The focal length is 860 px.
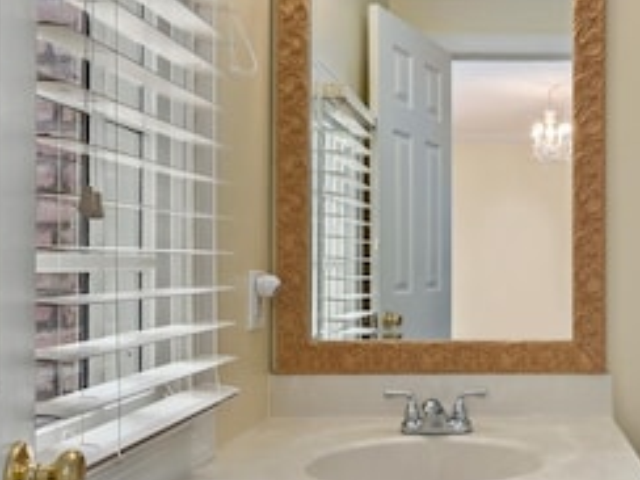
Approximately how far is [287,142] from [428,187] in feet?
1.09

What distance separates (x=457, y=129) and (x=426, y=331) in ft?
1.53

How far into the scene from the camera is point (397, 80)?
77.8 inches

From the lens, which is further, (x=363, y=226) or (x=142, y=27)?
(x=363, y=226)

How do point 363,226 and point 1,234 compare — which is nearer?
point 1,234

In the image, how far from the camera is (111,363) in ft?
4.10

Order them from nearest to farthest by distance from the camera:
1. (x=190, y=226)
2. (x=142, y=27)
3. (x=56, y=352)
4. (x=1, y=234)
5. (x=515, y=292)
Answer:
(x=1, y=234) → (x=56, y=352) → (x=142, y=27) → (x=190, y=226) → (x=515, y=292)

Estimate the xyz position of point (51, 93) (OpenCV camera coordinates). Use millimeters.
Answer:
(-279, -159, 1009)

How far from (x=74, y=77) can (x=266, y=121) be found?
0.88m

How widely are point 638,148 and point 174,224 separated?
1.03 m

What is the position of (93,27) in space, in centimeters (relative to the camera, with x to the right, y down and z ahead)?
(-27, -26, 113)

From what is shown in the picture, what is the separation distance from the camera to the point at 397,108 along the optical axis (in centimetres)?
197

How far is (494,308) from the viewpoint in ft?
6.23

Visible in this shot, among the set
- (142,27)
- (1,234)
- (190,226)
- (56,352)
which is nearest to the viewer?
(1,234)

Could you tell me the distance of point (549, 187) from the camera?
188 centimetres

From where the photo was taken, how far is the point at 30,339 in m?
0.84

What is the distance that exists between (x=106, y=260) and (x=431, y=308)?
3.17 ft

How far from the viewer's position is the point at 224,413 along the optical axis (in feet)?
5.75

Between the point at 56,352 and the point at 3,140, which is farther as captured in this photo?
the point at 56,352

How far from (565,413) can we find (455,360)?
10.8 inches

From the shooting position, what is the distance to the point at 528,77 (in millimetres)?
1889

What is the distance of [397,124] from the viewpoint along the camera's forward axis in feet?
6.43

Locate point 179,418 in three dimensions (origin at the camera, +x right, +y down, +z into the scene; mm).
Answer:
(-194, 260, 1317)
